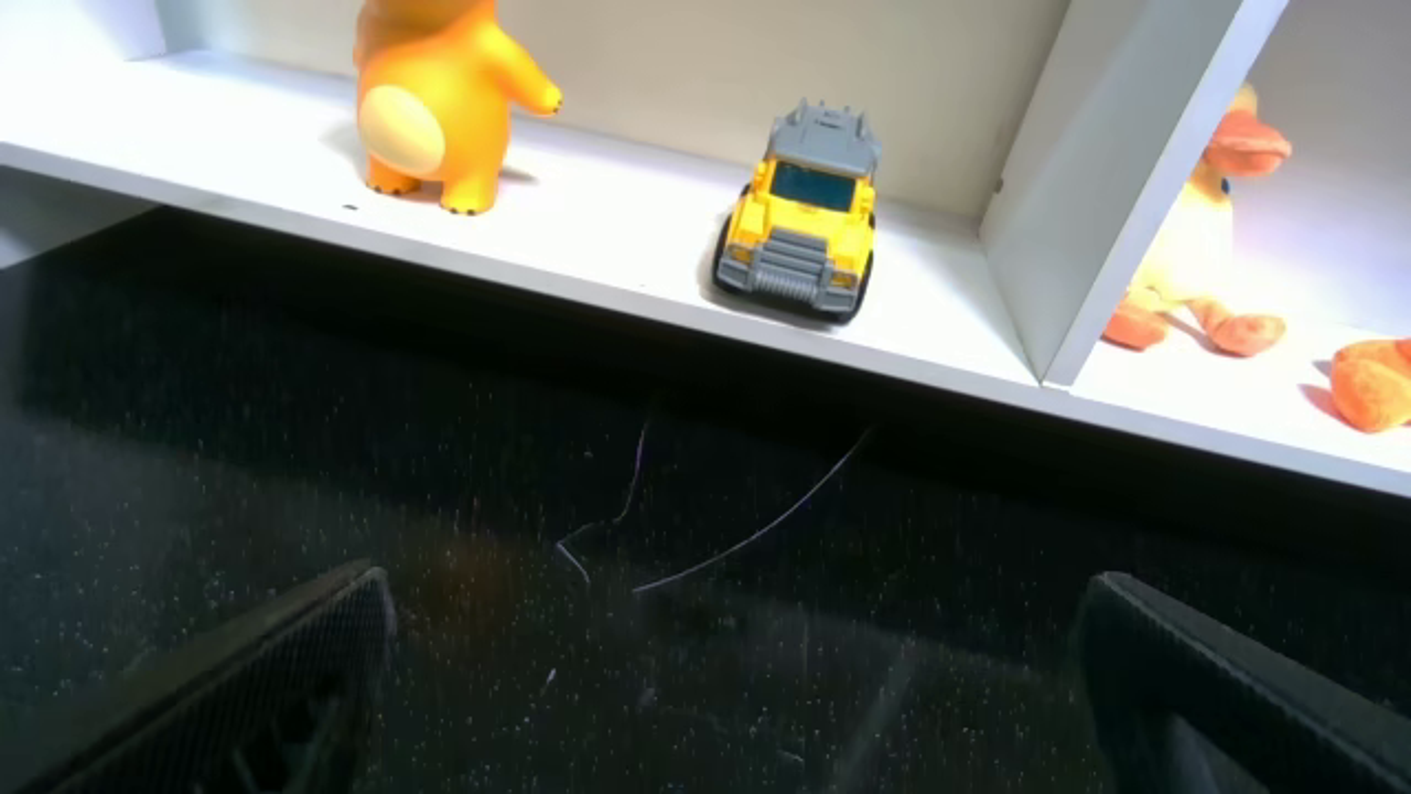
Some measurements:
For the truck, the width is 5.3 centimeters.
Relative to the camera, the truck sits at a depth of 27.7 centimeters.
